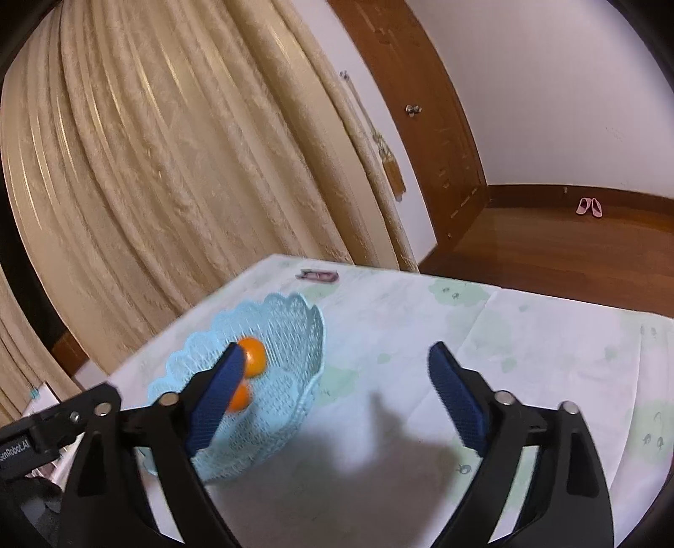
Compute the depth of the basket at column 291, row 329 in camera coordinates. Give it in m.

0.253

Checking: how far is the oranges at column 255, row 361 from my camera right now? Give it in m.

0.236

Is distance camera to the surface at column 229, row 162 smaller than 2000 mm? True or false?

true

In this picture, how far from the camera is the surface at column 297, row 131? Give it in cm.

78.4

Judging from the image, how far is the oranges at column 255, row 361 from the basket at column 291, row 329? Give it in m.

0.048

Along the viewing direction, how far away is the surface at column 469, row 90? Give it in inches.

58.3

